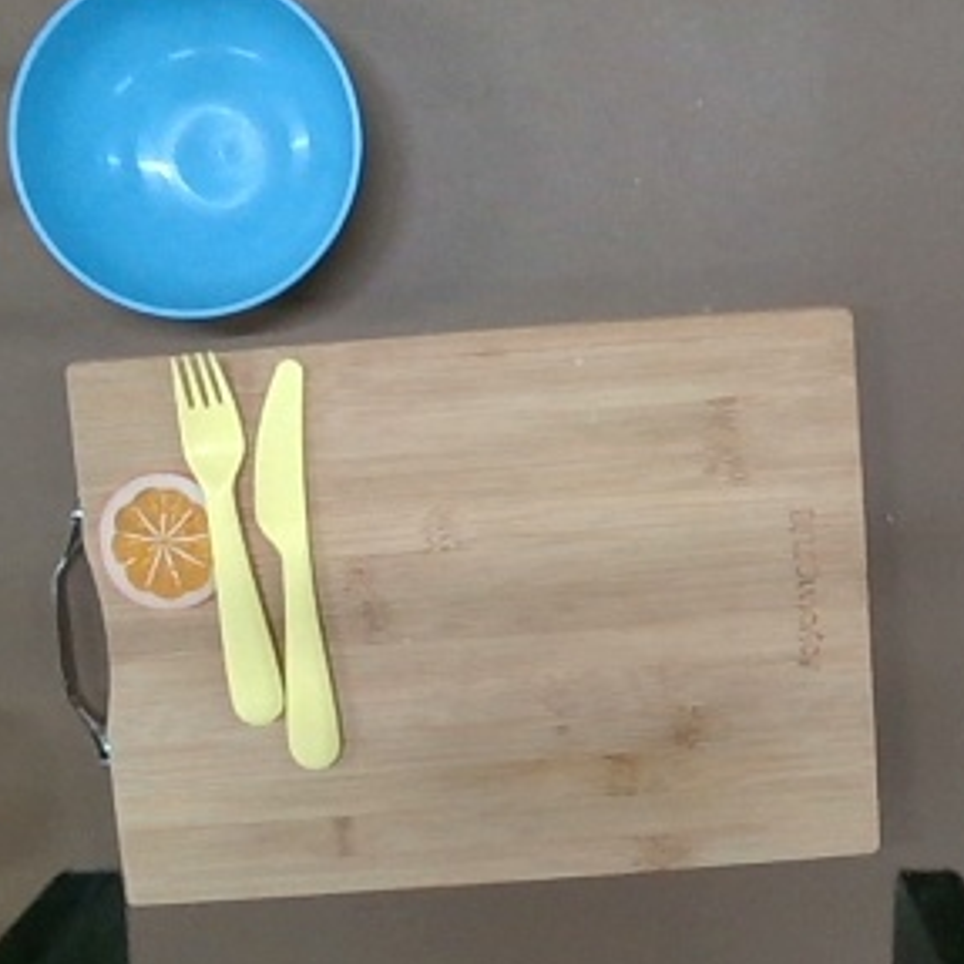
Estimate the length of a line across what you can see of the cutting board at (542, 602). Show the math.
True span ~ 32.1 cm
Endpoints: (109, 632), (863, 581)
Span in pixels = sqrt((863 - 109)**2 + (632 - 581)**2) = 756 px
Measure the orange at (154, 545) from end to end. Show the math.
True span ~ 5.6 cm
Endpoints: (154, 475), (154, 606)
Span in pixels = 606 - 475 = 131 px
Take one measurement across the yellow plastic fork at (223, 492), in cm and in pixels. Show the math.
True span ~ 15.9 cm
Endpoints: (197, 353), (267, 723)
Span in pixels = sqrt((267 - 197)**2 + (723 - 353)**2) = 377 px
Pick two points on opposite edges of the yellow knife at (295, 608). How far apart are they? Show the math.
True span ~ 16.7 cm
Endpoints: (272, 375), (312, 766)
Span in pixels = sqrt((312 - 272)**2 + (766 - 375)**2) = 393 px
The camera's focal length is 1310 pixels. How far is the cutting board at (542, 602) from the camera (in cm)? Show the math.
Distance = focal length * true span / span in pixels = 1310 * 32.1 / 756 = 55.6 cm
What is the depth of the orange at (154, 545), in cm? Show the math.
Distance = focal length * true span / span in pixels = 1310 * 5.6 / 131 = 56.0 cm
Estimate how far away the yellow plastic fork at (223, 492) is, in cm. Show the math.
Distance = focal length * true span / span in pixels = 1310 * 15.9 / 377 = 55.2 cm
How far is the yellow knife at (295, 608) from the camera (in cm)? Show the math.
Distance = focal length * true span / span in pixels = 1310 * 16.7 / 393 = 55.7 cm
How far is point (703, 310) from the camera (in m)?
0.555
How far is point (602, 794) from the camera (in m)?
0.560
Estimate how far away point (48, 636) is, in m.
0.564
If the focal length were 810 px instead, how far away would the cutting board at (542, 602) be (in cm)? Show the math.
Distance = focal length * true span / span in pixels = 810 * 32.1 / 756 = 34.4 cm
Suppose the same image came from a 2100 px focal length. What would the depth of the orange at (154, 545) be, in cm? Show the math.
Distance = focal length * true span / span in pixels = 2100 * 5.6 / 131 = 89.8 cm
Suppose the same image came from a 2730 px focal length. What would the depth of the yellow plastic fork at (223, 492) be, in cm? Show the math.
Distance = focal length * true span / span in pixels = 2730 * 15.9 / 377 = 115.1 cm
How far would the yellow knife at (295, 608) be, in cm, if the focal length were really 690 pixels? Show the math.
Distance = focal length * true span / span in pixels = 690 * 16.7 / 393 = 29.3 cm
